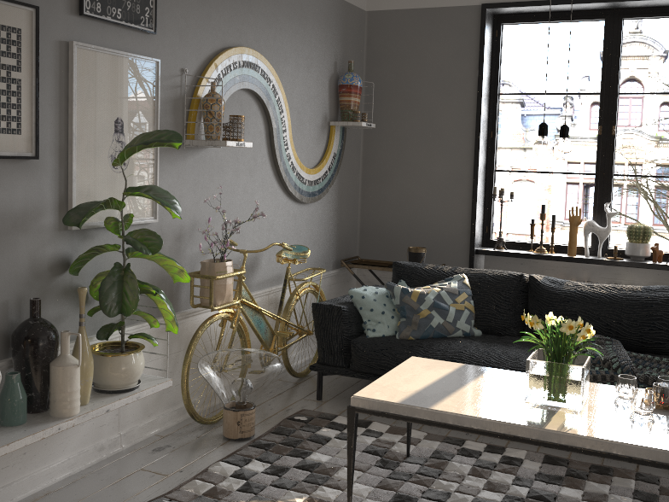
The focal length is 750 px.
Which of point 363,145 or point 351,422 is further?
point 363,145

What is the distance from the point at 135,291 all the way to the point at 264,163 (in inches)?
68.7

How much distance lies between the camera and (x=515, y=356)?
4.13 m

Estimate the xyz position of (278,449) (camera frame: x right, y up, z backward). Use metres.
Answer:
(-0.27, -0.96, -3.72)

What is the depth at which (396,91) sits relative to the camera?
590cm

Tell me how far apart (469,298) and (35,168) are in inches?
102

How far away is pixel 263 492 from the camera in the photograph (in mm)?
3244

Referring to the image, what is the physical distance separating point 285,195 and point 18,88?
2.26 metres

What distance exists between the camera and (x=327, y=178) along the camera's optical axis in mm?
5467

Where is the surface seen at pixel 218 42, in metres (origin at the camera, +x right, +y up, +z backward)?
(-0.65, 1.16, -4.16)

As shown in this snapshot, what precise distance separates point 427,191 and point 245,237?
6.01 ft

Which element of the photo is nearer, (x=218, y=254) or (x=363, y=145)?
(x=218, y=254)

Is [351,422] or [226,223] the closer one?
[351,422]

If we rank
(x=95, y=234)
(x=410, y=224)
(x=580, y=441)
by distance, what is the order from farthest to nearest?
(x=410, y=224), (x=95, y=234), (x=580, y=441)

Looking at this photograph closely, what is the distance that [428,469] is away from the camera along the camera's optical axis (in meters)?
3.52

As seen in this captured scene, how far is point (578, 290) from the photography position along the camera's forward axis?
4.40 metres

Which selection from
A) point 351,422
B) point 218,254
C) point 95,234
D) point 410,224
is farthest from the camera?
point 410,224

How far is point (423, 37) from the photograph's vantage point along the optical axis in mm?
5760

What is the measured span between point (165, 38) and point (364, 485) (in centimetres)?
234

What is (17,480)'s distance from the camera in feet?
10.3

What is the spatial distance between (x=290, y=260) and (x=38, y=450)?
1.93 metres

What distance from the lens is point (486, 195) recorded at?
19.3 feet

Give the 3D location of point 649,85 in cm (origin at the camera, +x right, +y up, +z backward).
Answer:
(1406, 736, -3321)
